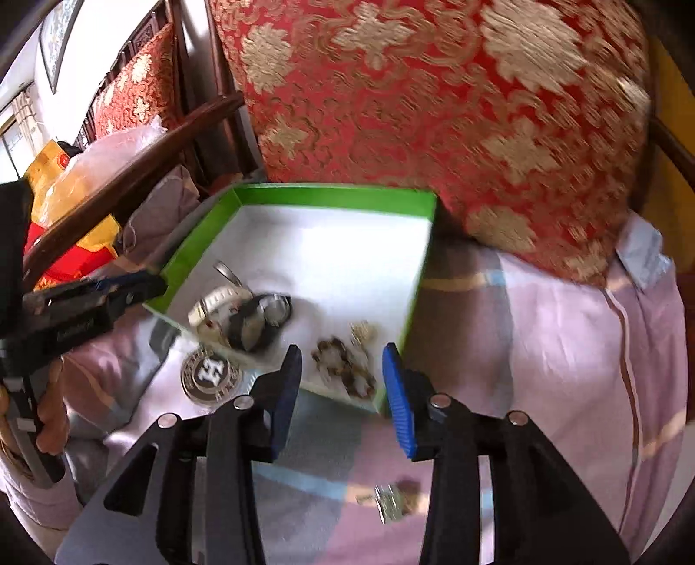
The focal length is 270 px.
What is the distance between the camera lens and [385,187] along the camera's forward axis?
258mm

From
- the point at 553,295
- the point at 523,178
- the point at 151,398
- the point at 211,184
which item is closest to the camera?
the point at 523,178

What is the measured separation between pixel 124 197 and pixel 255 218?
0.657 feet

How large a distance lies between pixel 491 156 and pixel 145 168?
37.6 cm

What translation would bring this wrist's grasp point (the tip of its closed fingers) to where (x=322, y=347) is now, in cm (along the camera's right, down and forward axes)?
(-2.1, 2.4, 11.8)

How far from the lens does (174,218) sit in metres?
0.30

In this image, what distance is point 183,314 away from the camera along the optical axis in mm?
296

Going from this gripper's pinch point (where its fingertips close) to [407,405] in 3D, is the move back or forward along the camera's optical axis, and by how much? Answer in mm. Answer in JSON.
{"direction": "back", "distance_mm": 51}

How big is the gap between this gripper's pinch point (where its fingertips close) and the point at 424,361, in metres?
0.12

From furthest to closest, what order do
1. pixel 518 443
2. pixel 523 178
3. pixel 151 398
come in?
pixel 151 398
pixel 523 178
pixel 518 443

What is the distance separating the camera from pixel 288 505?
0.16 m

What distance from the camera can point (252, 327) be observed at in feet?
0.78

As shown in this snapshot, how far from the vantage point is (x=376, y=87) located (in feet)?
0.55

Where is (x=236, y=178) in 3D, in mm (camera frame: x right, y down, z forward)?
(-245, -237, 539)

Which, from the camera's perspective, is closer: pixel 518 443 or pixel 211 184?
pixel 518 443

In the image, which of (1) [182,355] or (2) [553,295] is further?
(1) [182,355]

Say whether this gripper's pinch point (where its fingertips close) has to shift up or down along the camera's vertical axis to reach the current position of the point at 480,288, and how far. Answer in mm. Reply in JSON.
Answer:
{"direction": "up", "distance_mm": 31}

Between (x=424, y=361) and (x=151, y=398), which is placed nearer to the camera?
(x=424, y=361)

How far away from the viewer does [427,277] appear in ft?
0.90

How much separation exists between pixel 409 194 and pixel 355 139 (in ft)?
0.25

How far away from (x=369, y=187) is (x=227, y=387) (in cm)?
25.6

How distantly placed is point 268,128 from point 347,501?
1.219 feet

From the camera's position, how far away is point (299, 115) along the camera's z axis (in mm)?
221

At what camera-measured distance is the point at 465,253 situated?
273 millimetres

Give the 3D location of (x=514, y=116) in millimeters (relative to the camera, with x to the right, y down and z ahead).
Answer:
(121, -119, 134)

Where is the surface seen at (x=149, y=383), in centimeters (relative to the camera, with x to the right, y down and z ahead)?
(-24.7, 12.7, 25.6)

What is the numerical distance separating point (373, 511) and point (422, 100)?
31.9 centimetres
